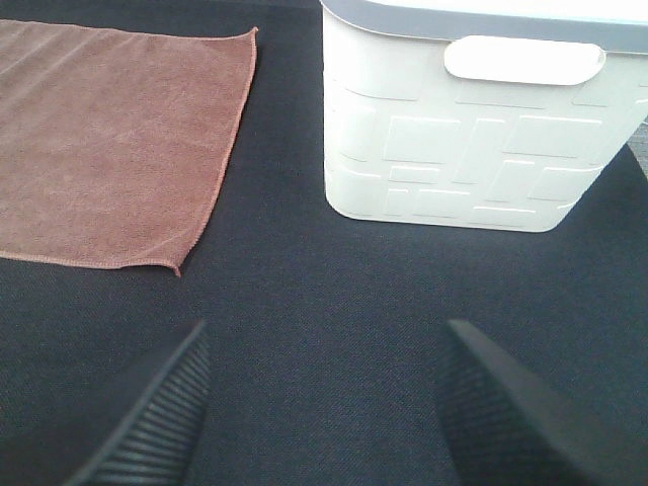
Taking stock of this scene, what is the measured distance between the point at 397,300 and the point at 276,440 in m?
0.14

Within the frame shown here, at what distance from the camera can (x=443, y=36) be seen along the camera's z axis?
11.18 inches

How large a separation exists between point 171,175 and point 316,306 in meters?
0.19

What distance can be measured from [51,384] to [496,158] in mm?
350

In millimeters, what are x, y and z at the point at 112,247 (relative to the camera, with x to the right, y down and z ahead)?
(-175, 18, 422)

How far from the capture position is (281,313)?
0.39m

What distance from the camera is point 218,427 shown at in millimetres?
338

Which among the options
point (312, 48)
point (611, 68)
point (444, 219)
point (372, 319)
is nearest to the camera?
point (611, 68)

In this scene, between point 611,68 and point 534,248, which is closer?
point 611,68

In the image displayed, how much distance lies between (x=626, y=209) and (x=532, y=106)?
8.75 inches

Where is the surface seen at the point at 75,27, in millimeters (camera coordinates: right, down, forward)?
(-300, -239, 617)

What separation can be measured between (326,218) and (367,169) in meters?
0.08

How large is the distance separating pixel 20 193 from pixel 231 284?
21.3 cm

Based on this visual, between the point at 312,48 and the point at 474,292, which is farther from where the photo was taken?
the point at 312,48

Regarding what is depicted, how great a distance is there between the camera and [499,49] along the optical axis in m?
0.29

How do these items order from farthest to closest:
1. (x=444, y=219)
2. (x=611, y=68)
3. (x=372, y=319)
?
(x=444, y=219) → (x=372, y=319) → (x=611, y=68)

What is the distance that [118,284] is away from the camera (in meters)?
0.40

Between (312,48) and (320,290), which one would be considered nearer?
(320,290)

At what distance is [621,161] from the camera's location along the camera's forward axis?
0.52 meters

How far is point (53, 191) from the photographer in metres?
0.46

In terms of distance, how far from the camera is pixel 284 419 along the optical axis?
34.3 cm

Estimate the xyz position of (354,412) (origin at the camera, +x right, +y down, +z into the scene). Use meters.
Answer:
(0.021, 0.128, 0.348)

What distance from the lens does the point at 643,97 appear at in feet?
1.05
